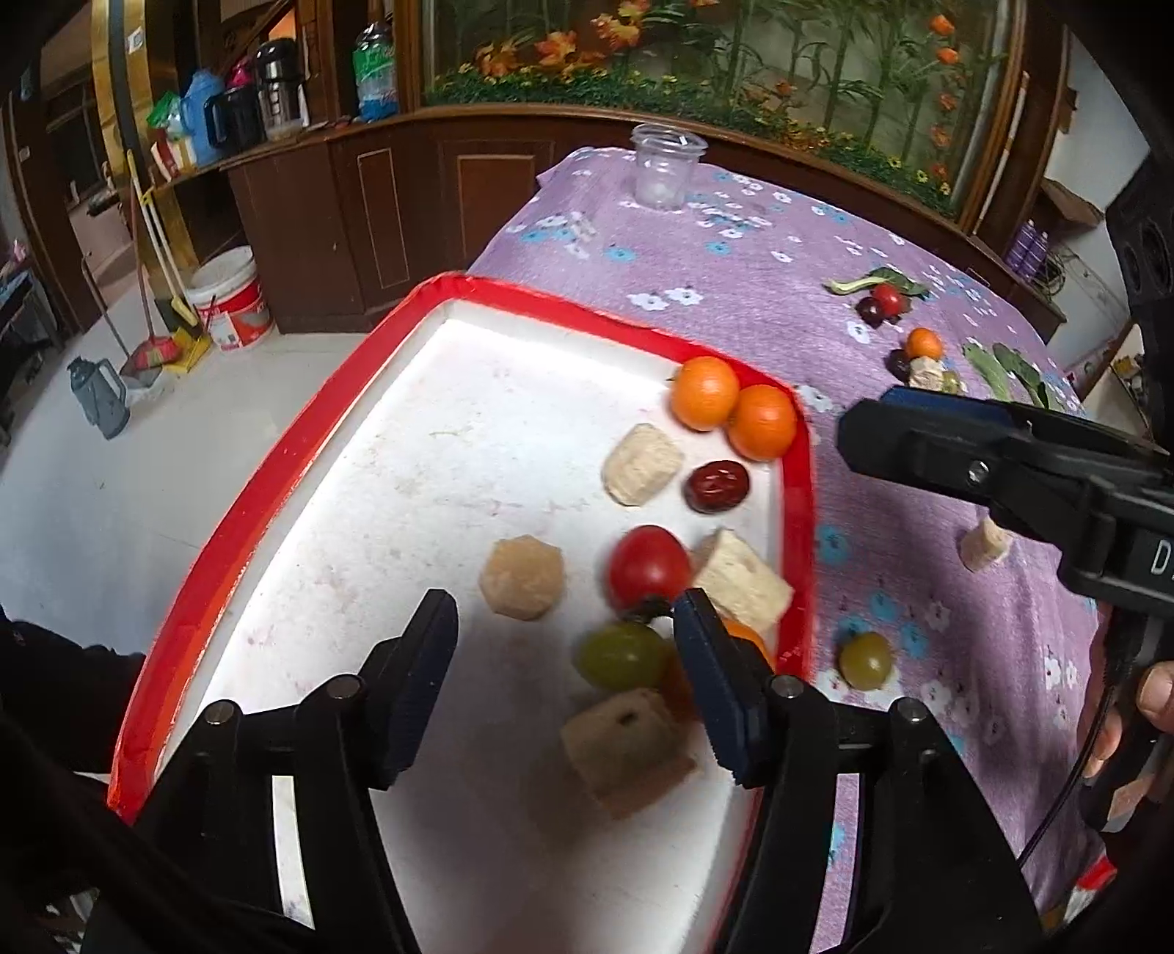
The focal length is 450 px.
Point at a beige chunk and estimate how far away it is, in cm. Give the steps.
Pixel: (522, 577)
Edges: (485, 562), (562, 596)
Apparent size = sqrt((562 - 485)^2 + (596 - 562)^2) = 84 px
True size ≈ 2.7 cm
Depth = focal length * true size / apparent size = 450 * 2.7 / 84 = 14.5 cm
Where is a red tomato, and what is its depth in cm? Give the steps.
Pixel: (648, 569)
Edges: (609, 604), (678, 541)
Apparent size = sqrt((678 - 609)^2 + (604 - 541)^2) = 93 px
True size ≈ 3.1 cm
Depth = focal length * true size / apparent size = 450 * 3.1 / 93 = 15.0 cm
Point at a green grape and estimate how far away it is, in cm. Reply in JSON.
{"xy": [623, 655], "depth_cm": 12.9}
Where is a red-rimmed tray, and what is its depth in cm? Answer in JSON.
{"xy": [242, 507], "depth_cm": 13.3}
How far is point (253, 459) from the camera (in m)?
1.095
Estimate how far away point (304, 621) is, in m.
0.140
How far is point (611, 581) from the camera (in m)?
0.146
